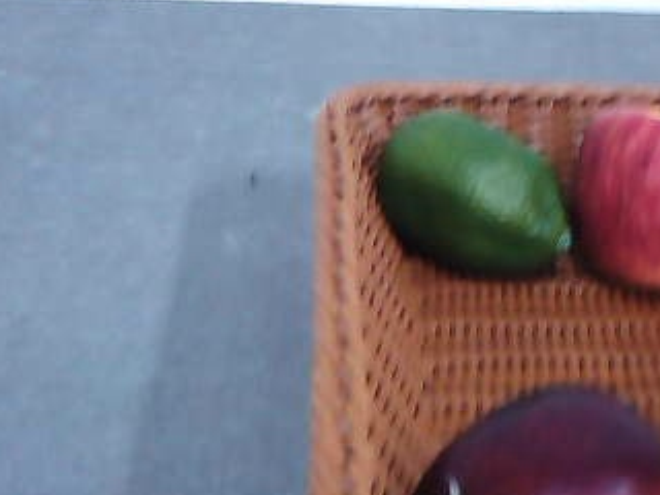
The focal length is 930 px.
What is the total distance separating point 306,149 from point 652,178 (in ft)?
0.72

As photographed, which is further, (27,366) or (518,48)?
(518,48)

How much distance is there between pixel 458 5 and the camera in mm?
712

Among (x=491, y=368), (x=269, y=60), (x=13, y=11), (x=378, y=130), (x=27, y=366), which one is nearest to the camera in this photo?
(x=491, y=368)

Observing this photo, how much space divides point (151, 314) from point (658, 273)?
0.19 m

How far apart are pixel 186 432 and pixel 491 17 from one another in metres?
0.47

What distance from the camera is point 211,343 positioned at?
357mm

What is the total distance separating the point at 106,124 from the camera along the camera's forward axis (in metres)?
0.52

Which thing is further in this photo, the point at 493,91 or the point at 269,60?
the point at 269,60

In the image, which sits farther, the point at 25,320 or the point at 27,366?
the point at 25,320

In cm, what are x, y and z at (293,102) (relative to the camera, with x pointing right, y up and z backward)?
(-2.0, 8.3, -55.4)

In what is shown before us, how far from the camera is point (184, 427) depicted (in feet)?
1.04

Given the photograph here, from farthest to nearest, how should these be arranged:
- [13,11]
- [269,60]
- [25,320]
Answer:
[13,11] → [269,60] → [25,320]

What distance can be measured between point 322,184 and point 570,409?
0.464 feet

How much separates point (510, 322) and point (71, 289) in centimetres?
17.4

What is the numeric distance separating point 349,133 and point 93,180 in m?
0.15

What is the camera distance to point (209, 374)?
0.34 m

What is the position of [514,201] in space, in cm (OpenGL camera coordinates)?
(6.7, 1.7, -34.1)

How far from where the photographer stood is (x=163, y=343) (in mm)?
358

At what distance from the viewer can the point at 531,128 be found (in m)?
0.41

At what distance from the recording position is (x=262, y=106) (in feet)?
1.80

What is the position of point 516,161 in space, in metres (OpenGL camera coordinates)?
(0.070, 0.033, -0.348)

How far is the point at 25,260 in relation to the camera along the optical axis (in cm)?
40.9
